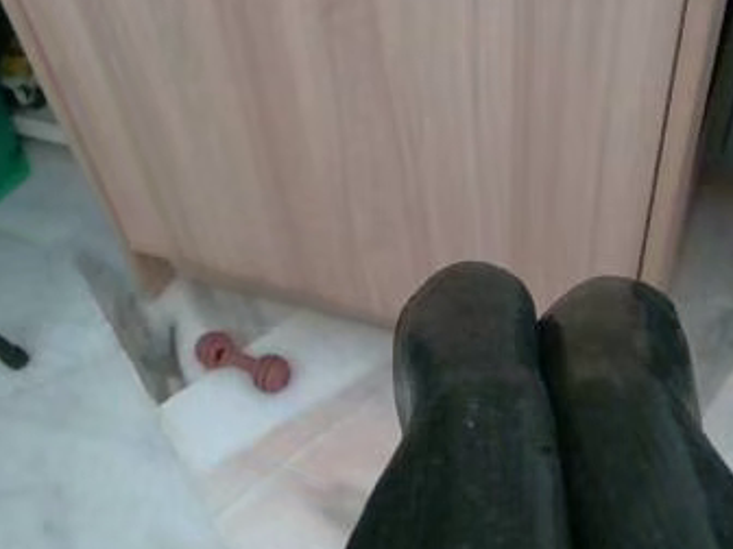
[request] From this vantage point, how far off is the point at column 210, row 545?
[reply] Roughly 0.85 metres.
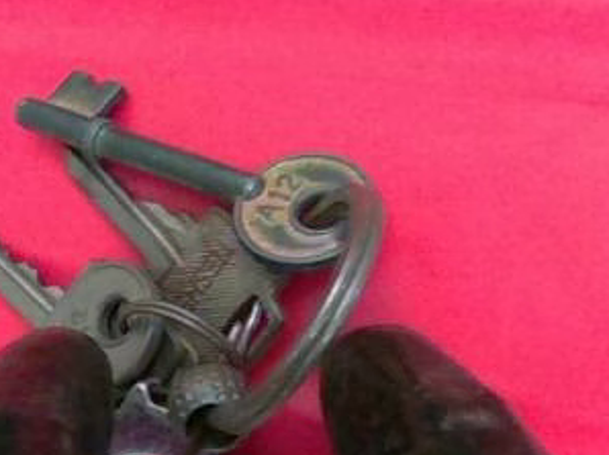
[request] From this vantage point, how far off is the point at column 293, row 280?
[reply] Roughly 0.12 metres.
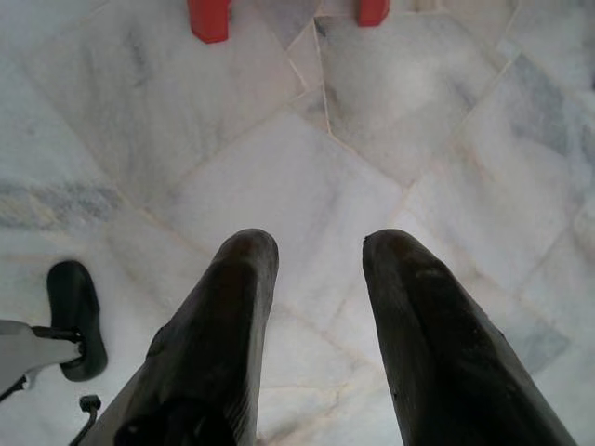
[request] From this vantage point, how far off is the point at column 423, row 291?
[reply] Roughly 0.07 metres.
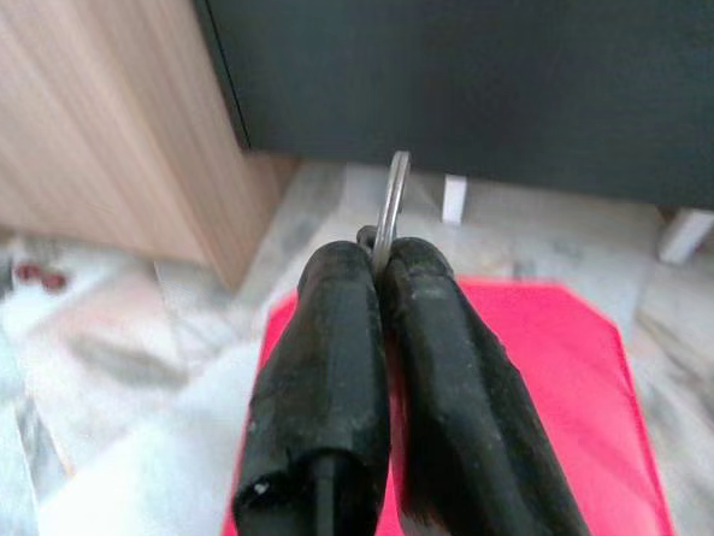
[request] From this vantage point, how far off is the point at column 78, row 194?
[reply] Roughly 0.78 metres.
